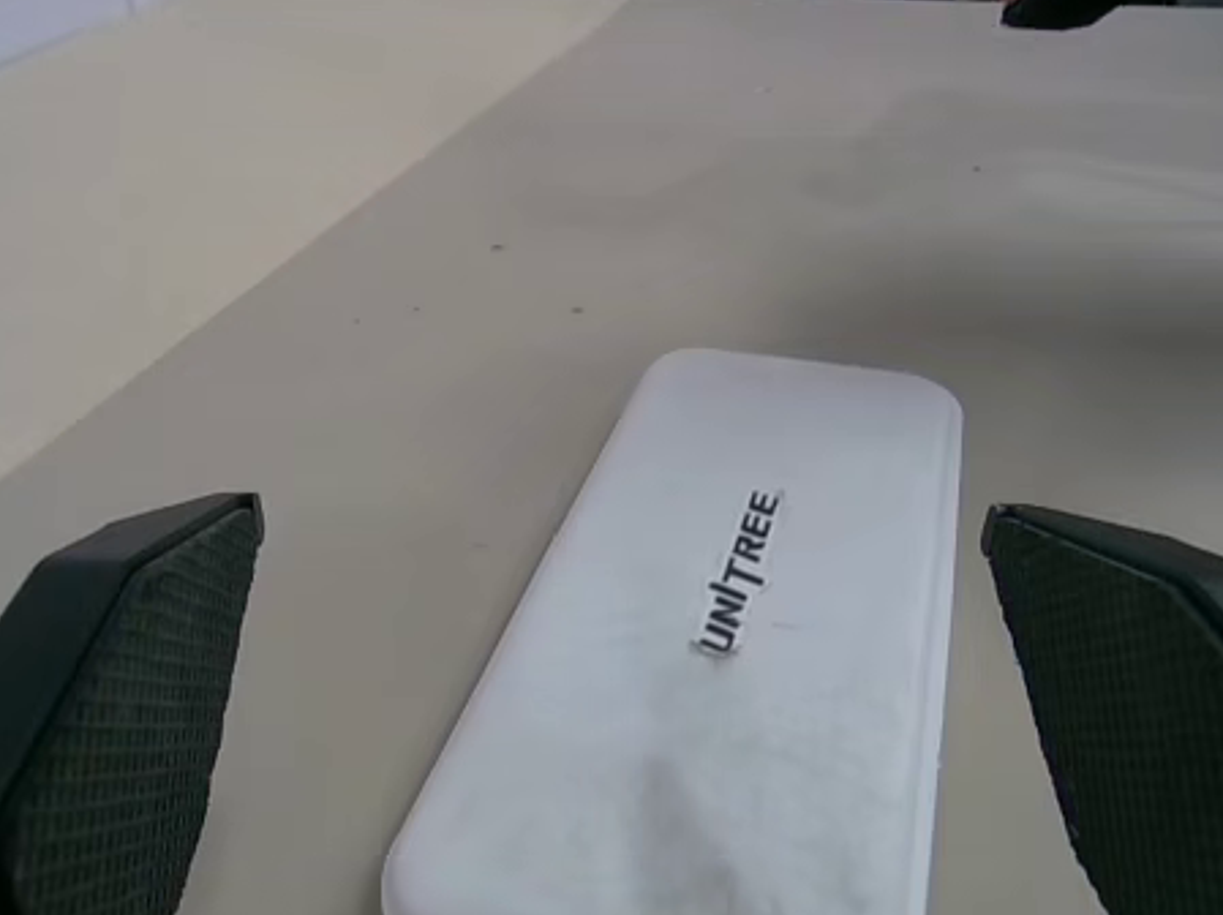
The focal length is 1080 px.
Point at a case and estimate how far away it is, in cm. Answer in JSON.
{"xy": [720, 709], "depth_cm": 18.8}
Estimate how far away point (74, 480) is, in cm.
30.8
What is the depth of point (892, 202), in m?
0.425
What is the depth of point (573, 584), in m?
0.218
